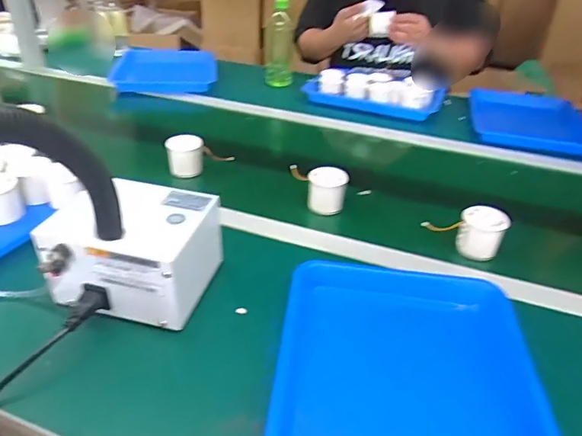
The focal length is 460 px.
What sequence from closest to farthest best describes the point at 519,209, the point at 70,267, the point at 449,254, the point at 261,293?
the point at 70,267
the point at 261,293
the point at 449,254
the point at 519,209

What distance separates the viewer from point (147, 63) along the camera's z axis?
1.258m

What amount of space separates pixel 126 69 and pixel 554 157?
1.043 metres

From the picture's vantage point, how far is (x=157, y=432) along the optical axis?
1.685 feet

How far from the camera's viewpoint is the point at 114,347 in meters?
0.519

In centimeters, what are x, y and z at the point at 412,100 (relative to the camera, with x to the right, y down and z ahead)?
(28.7, -27.6, 109.1)

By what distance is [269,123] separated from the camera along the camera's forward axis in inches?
52.80

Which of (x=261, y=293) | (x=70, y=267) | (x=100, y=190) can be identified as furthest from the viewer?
(x=261, y=293)

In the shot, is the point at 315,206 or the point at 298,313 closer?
the point at 298,313

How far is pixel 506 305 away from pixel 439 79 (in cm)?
93.4

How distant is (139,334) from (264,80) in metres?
0.944

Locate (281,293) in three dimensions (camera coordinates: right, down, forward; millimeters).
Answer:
(-12, 92, 565)

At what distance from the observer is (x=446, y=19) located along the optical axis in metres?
1.327

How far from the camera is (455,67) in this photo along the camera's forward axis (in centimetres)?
139.9

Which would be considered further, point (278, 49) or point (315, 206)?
point (278, 49)

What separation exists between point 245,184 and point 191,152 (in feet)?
0.355

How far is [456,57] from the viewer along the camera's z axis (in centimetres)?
137.6

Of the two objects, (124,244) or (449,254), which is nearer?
(124,244)

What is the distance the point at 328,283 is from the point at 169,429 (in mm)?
241

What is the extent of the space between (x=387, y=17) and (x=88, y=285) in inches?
38.20

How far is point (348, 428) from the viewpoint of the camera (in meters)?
0.466

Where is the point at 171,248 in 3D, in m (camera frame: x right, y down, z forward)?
(-0.122, 0.032, 0.473)

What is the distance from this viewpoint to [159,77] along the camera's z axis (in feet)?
3.958
